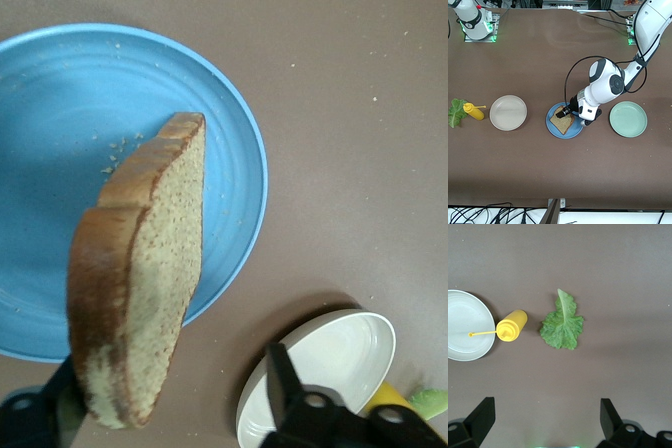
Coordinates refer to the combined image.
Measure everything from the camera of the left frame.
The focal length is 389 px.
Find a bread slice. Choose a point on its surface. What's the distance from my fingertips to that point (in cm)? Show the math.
Where the fingertips would meet: pixel (181, 359), depth ≈ 16.4 cm
Bread slice: pixel (144, 268), depth ≈ 10.5 cm
Ahead = object depth − fingertip depth = 10.5 − 16.4 = -5.9 cm
Right of the fingertips ≈ -0.6 cm
Down from the fingertips ≈ -4.7 cm
Distance = √(ahead² + right² + down²) = √((-5.9)² + (-0.6)² + (-4.7)²) = 7.6 cm
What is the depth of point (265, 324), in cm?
34.9
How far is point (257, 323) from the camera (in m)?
0.344
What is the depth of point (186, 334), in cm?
31.1
